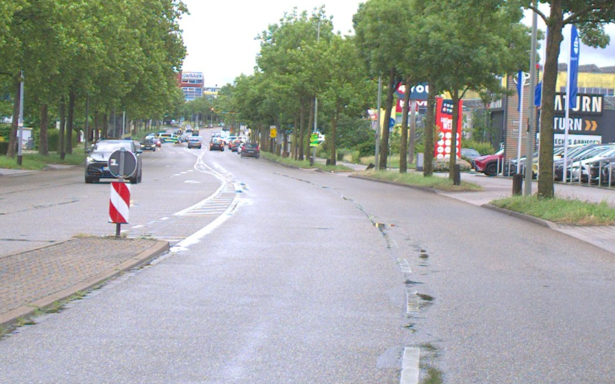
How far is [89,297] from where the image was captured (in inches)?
702

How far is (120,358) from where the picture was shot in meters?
13.0

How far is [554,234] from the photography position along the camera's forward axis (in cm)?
3326

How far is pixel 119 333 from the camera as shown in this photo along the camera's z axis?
47.6 ft

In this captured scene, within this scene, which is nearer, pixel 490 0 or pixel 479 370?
pixel 479 370

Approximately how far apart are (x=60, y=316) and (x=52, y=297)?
5.14 ft

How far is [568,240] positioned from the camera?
103 feet

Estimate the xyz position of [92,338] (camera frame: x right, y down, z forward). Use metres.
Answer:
(-1.62, 1.10, 14.01)

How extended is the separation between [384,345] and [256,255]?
36.4 ft

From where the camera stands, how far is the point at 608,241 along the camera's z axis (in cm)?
3138

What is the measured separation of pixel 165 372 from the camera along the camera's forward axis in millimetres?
12194

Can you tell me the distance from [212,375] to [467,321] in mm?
4835

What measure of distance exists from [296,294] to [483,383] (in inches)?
269

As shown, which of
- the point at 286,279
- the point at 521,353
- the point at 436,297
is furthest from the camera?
the point at 286,279

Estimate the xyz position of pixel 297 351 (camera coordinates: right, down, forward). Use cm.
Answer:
(-7, 116, 1367)

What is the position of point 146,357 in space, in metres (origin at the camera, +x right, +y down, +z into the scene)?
(-1.12, 1.14, 12.91)

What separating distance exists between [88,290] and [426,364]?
5810 millimetres

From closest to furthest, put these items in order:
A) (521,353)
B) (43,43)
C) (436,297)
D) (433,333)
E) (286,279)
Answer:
(521,353) → (433,333) → (436,297) → (286,279) → (43,43)

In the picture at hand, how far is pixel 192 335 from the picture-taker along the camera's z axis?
14452 mm

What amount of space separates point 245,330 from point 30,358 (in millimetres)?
2913

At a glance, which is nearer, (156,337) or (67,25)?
(156,337)

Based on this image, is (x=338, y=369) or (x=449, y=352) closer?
(x=338, y=369)

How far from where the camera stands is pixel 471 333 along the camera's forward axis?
15.3m
